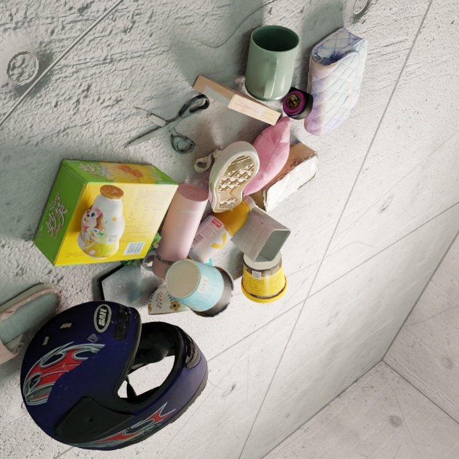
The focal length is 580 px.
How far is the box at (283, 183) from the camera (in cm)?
129.4
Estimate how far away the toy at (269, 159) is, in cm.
115.7
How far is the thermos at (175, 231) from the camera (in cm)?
114.1
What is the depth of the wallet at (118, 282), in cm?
117.1
